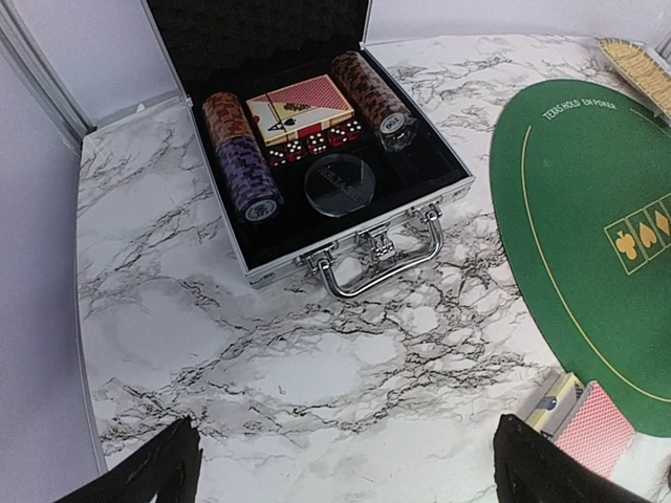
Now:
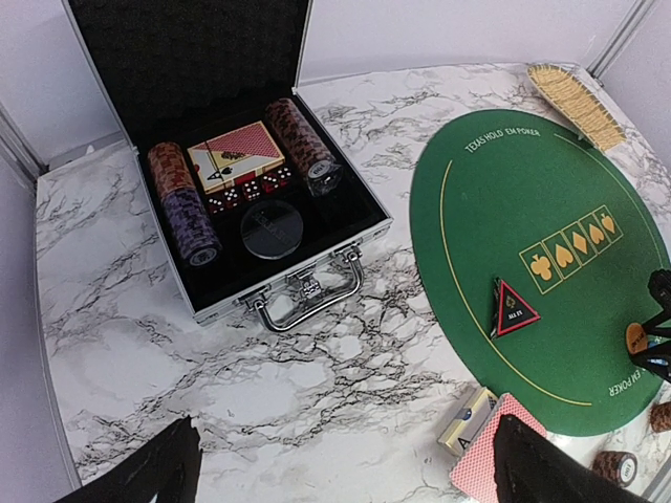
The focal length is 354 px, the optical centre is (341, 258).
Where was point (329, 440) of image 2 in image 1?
[395, 427]
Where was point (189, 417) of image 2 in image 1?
[232, 392]
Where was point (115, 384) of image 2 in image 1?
[151, 351]
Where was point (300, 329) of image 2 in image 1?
[369, 296]
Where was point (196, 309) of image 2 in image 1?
[250, 267]
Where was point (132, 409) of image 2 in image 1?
[168, 380]
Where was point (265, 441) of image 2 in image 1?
[320, 425]
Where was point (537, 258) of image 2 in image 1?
[622, 235]
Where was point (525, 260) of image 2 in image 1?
[610, 236]
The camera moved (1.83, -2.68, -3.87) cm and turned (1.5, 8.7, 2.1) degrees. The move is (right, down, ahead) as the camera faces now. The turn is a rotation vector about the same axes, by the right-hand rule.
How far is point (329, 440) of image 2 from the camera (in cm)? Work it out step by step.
In image 1: (395, 427)
Lens distortion: too large to triangulate
Depth ≈ 27.7 cm
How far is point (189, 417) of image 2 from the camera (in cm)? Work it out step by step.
In image 1: (232, 392)
Lens distortion: too large to triangulate
Depth ≈ 26.8 cm
